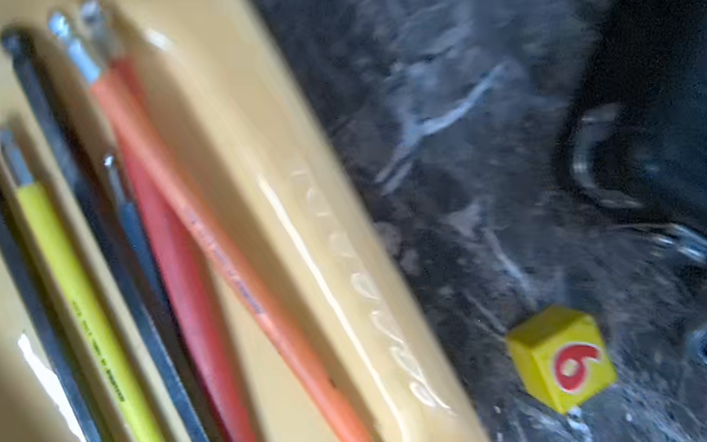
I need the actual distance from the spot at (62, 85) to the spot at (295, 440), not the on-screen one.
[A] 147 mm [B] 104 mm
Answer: A
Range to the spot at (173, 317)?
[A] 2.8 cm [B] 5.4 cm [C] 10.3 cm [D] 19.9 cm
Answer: D
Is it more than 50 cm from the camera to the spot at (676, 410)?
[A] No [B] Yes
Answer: A
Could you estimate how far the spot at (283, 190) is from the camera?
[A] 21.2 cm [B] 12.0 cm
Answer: A
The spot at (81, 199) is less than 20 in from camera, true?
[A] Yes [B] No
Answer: A
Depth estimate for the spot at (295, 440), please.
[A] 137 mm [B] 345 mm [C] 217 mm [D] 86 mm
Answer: C
